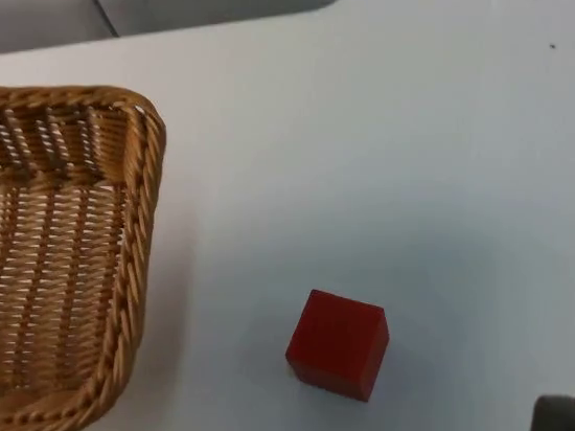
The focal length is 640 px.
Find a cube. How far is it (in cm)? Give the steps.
Pixel: (338, 343)
Endpoints: (294, 329), (383, 358)
Size in pixels = sqrt((383 - 294)**2 + (358 - 329)**2) = 94 px
Actual size ~ 6.3 cm
Depth = focal length * actual size / size in pixels = 640 * 6.3 / 94 = 42.9 cm
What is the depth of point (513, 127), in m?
0.51
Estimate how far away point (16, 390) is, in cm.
44.4
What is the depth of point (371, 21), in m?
0.59
